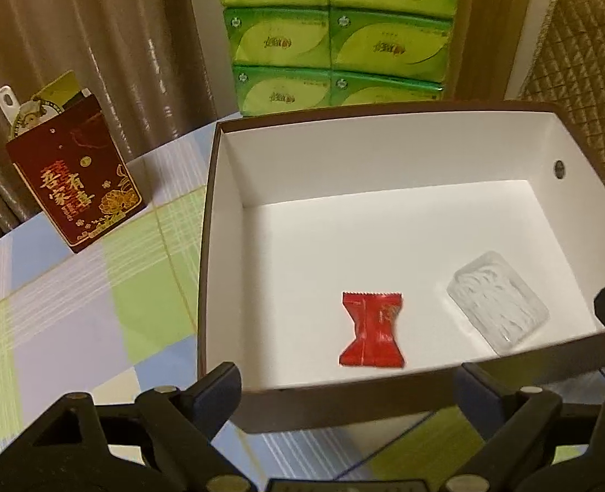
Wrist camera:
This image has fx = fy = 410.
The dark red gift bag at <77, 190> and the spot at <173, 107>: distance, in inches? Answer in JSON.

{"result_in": 43.3}

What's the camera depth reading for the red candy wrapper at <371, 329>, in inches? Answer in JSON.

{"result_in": 13.5}

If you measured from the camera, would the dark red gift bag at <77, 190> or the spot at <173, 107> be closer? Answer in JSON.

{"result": "dark red gift bag at <77, 190>"}

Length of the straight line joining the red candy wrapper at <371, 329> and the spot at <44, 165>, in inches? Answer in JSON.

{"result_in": 13.7}

